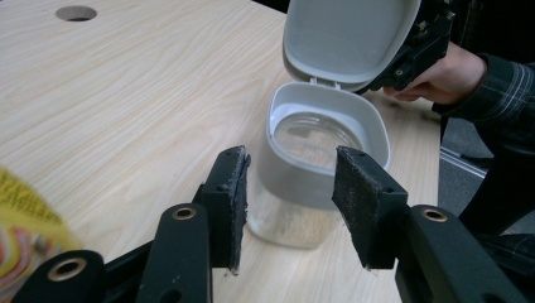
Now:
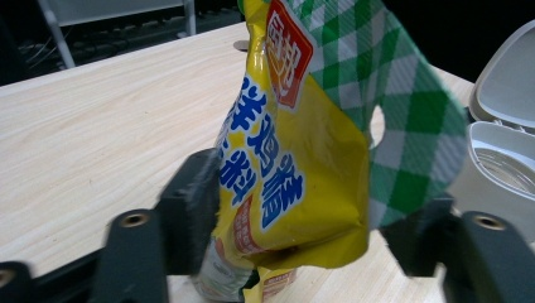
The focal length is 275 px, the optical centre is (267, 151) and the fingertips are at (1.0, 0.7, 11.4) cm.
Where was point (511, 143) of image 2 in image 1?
[329, 102]
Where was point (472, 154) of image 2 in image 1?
[268, 129]
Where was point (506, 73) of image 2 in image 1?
[307, 19]
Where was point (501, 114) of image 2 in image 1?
[315, 69]
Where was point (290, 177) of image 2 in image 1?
out of view
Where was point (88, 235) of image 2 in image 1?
out of view
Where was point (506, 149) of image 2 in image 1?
[327, 109]
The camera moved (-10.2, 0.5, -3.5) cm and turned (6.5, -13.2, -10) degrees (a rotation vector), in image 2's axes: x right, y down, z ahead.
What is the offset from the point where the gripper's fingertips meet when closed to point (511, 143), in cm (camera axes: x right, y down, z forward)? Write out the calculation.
Same point in image 1: (329, 102)
Lens distortion: small
With the camera's turn undone = (329, 102) rotated by (-6.5, 13.2, 10) degrees = (405, 149)
Shift in x = 405 - 511 = -106 px
Pixels from centre = 405 - 267 = 138 px
Depth = (focal length * move right - pixels from centre * move ahead) / shift = (275 * (-10.2) - 138 * (-3.5)) / (-106) = (-2805 - (-483)) / (-106) = -2322 / (-106) = 21.9 cm
Right of the camera ≈ 19.7 cm
Down from the camera ≈ -0.7 cm
From the fingertips = (right, down, depth) - fingertips = (19.7, -0.7, 21.9) - (1.0, 0.7, 11.4) = (18.7, -1.4, 10.5) cm
Would closing now pinch that exact spot? no
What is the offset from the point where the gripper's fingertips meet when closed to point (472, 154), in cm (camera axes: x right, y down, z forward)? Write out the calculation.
Same point in image 1: (268, 129)
Lens distortion: small
With the camera's turn undone = (268, 129) rotated by (-6.5, 13.2, 10) degrees = (333, 166)
Shift in x = 333 - 472 = -139 px
Pixels from centre = 333 - 267 = 66 px
Depth = (focal length * move right - pixels from centre * move ahead) / shift = (275 * (-10.2) - 66 * (-3.5)) / (-139) = (-2805 - (-231)) / (-139) = -2574 / (-139) = 18.5 cm
Right of the camera = (x - centre x) * depth / focal length = (472 - 267) * 18.5 / 275 = 13.8 cm
Down from the camera = (y - centre y) * depth / focal length = (154 - 151) * 18.5 / 275 = 0.2 cm
From the fingertips = (right, down, depth) - fingertips = (13.8, 0.2, 18.5) - (1.0, 0.7, 11.4) = (12.8, -0.5, 7.1) cm
Would closing now pinch that exact spot? no
